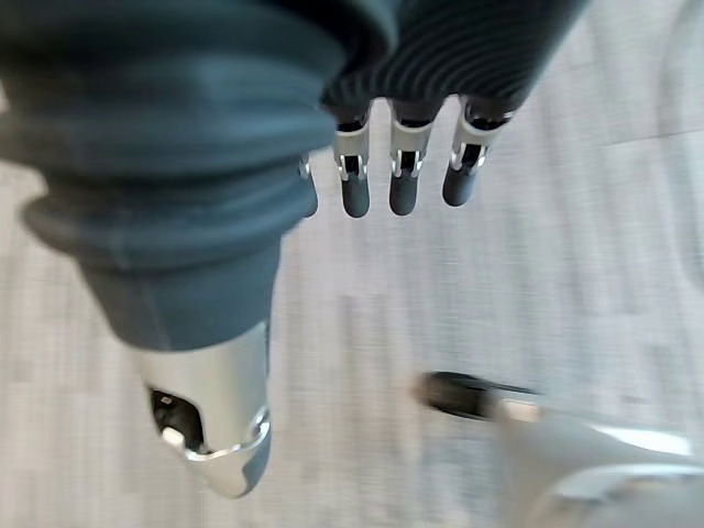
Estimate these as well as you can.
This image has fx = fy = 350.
From the viewpoint of this photo, the spot at 484,347 is 567 millimeters away.
The spot at 530,293 lies at a distance from the spot at 328,326 of about 344 millimeters.
Of the spot at 530,293 and the spot at 188,406, the camera is farther from the spot at 530,293.
From the lens, the spot at 328,326 is about 650 millimeters away.
The z-distance from the camera to the spot at 196,111 is 38 millimeters.
Depth comparison of the spot at 28,353 and the spot at 451,435: the farther is the spot at 28,353.
The distance of the spot at 484,347 from the spot at 28,353 is about 1109 millimeters.
